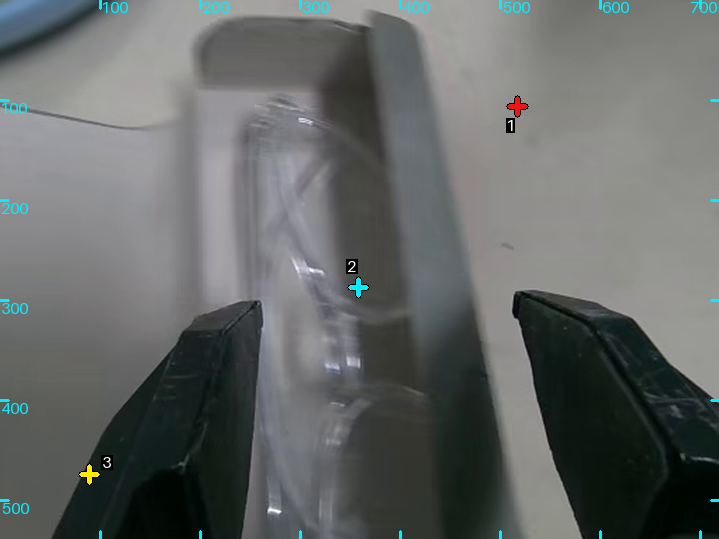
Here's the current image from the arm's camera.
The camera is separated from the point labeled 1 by 0.155 m.
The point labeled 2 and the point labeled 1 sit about 0.069 m from each other.
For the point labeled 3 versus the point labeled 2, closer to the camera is the point labeled 3.
